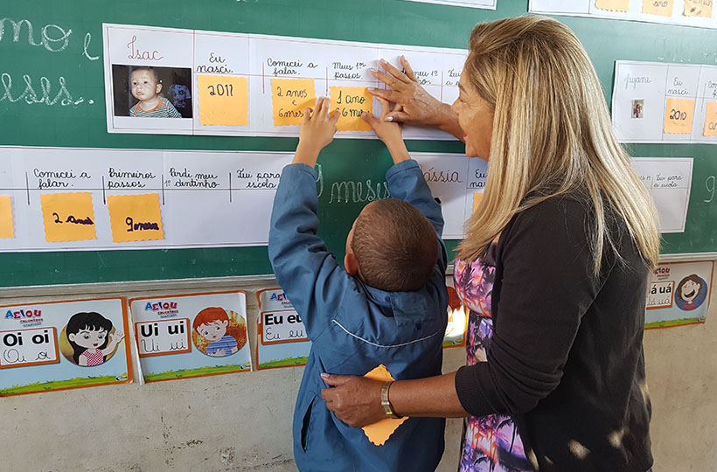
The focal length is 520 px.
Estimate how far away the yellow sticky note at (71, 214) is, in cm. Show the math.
Edge pixels: (42, 217), (94, 217)
Real size ~ 13.0 cm
Size in pixels = 94 - 42 = 52 px
Distance = focal length * real size / size in pixels = 520 * 13.0 / 52 = 130.0 cm
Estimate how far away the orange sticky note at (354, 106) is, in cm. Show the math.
Edge pixels: (351, 86), (351, 131)
Real size ~ 12.5 cm
Size in pixels = 131 - 86 = 45 px
Distance = focal length * real size / size in pixels = 520 * 12.5 / 45 = 144.4 cm
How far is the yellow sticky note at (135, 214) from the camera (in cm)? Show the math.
Edge pixels: (109, 217), (161, 217)
Real size ~ 13.5 cm
Size in pixels = 161 - 109 = 52 px
Distance = focal length * real size / size in pixels = 520 * 13.5 / 52 = 135.0 cm
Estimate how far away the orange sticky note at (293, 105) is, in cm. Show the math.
Edge pixels: (293, 78), (293, 126)
Real size ~ 12.7 cm
Size in pixels = 126 - 78 = 48 px
Distance = focal length * real size / size in pixels = 520 * 12.7 / 48 = 137.6 cm
